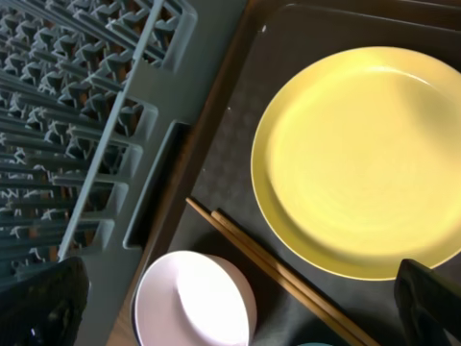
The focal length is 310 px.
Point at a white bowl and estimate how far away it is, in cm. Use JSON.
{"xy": [194, 308], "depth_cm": 32.1}
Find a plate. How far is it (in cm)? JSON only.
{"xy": [377, 155], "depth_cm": 25.9}
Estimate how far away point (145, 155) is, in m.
0.308
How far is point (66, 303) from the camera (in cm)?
8.5
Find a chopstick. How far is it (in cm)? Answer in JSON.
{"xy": [341, 325], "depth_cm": 25.8}
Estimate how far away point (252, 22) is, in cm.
32.7
